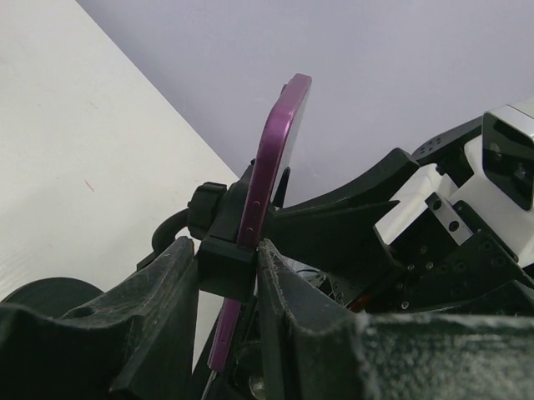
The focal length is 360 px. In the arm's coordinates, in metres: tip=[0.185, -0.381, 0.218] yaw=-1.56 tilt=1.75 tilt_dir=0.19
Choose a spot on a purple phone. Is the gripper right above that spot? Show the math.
Purple phone: at (282, 124)
Where the gripper would land: (227, 244)
Offset right in the picture ~ -0.024 m, after correcting for the viewing angle (in raw pixels, the point is right of the landing spot)
Offset up in the picture ~ -0.003 m
Picture right, in the arm's axes = (cos(yaw), sin(yaw)) = (cos(-1.56), sin(-1.56)) = (0.011, -1.000)
Picture up, in the arm's axes = (-sin(yaw), cos(yaw)) = (1.000, 0.011)
Move = offset right * picture right + offset up * picture up = -0.024 * (0.011, -1.000) + (-0.003) * (1.000, 0.011) = (-0.003, 0.024) m
New position = tip + move = (0.185, -0.381) + (-0.003, 0.024) = (0.182, -0.357) m
Length of the move = sqrt((-0.003)**2 + 0.024**2) = 0.024 m
Lined up (within 0.02 m)? 0.024 >= 0.02, so no
